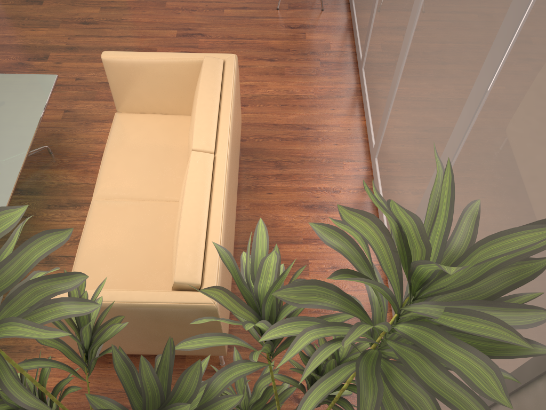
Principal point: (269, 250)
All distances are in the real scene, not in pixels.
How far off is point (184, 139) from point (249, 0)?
2.41 m

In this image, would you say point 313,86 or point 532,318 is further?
point 313,86

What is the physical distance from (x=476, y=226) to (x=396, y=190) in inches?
71.7

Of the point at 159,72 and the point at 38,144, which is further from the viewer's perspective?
the point at 38,144

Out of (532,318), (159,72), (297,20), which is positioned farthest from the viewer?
(297,20)

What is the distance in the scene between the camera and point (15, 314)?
1.23 metres

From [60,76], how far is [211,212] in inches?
105

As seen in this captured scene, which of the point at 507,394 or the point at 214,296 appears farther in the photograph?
the point at 214,296

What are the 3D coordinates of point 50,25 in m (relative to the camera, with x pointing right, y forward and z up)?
(-2.07, 4.46, 2.13)

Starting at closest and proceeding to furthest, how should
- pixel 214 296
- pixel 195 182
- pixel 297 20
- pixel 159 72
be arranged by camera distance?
pixel 214 296, pixel 195 182, pixel 159 72, pixel 297 20

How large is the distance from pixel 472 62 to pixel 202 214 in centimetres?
133

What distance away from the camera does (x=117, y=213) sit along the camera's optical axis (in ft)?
9.14

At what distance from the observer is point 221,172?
8.08 feet

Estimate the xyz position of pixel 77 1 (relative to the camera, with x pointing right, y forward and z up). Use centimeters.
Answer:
(-191, 468, 248)

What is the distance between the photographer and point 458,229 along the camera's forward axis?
109 centimetres

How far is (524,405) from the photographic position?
56.1 inches

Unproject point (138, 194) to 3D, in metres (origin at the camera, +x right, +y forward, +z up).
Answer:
(-0.80, 2.88, 0.34)

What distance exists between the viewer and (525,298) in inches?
40.0

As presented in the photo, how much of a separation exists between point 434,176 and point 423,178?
184 millimetres

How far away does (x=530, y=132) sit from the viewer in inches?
55.3

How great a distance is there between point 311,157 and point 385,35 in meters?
0.98

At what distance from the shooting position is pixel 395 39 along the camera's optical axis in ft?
9.71

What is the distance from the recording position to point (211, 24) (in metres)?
4.50
